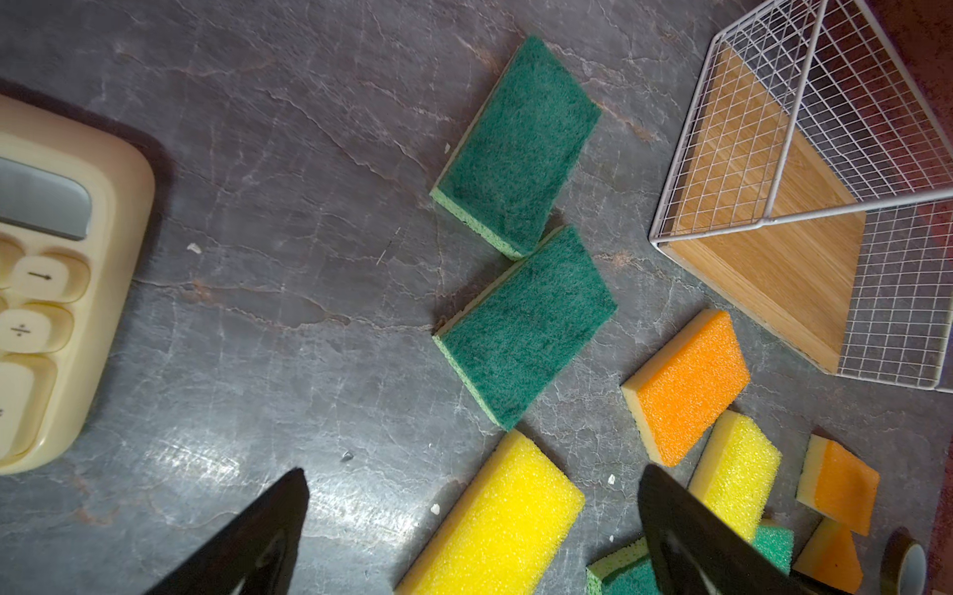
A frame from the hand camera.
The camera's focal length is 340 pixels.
If some code reports x(the orange-topped sponge at (686, 385)) < x(the cream calculator) for this photo, which way across the image, left or right, does its x-axis run?
left
If the camera pans right, will the cream calculator drift toward the middle of the frame?
no
Cropping steadily from the right border, which object starts losing pixels first: the orange-topped sponge at (686, 385) or the green sponge at (514, 157)?
the orange-topped sponge
To touch the green sponge at (514, 157), would the camera have to travel farther than the cream calculator is from it?
yes
